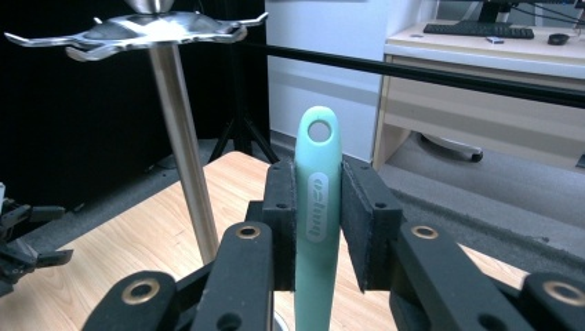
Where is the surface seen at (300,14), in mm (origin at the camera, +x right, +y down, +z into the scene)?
(42, -774, 1533)

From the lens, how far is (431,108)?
1.391 meters

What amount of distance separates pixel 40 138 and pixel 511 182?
2.328m

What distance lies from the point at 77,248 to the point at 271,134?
1550 mm

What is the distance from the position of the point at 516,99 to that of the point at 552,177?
0.818 meters

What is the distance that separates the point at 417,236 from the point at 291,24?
170.6cm

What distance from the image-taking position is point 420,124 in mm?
1457

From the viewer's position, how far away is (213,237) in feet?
0.861

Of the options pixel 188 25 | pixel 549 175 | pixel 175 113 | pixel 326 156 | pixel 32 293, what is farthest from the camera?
pixel 549 175

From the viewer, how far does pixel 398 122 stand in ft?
4.977

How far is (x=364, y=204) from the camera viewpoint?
0.258ft

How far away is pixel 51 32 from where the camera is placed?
1.183 meters

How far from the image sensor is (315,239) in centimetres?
11.2

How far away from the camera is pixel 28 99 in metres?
1.199

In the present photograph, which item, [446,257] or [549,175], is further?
[549,175]

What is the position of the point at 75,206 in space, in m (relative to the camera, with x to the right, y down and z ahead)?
(-1.085, 0.206, 1.490)

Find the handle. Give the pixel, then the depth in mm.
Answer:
(318, 207), 106 mm

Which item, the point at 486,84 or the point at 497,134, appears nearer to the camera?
the point at 486,84
